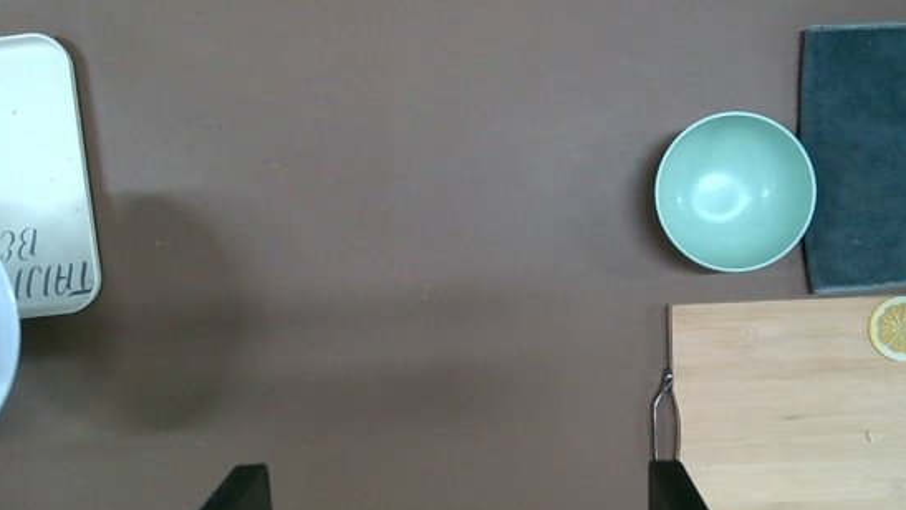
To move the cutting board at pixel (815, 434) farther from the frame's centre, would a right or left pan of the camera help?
Left.
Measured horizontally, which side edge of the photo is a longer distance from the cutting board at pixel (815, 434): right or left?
Left.
